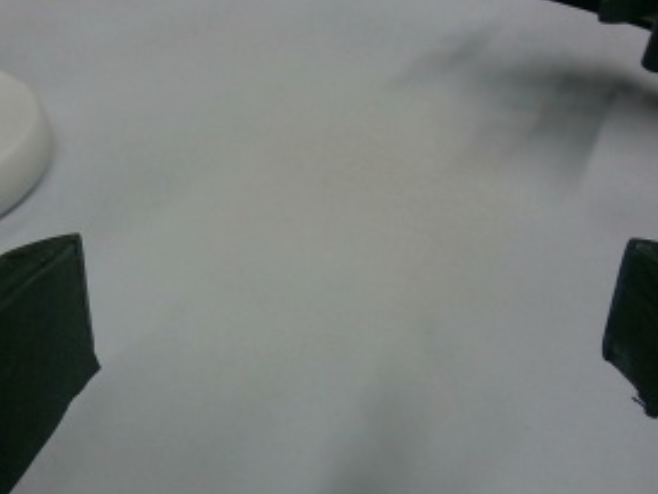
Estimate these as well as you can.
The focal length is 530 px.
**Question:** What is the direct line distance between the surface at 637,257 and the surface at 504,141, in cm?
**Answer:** Just about 27.1 centimetres.

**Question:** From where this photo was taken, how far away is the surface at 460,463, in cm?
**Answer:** It's roughly 18.6 centimetres from the lens.

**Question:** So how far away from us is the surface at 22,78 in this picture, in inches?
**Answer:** The depth is 12.3 inches.

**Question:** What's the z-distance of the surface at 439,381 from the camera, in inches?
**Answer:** It's about 8.2 inches away.

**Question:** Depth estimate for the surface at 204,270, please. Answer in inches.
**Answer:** About 9.0 inches.

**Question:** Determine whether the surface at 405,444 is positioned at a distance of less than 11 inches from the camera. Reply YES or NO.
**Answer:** YES

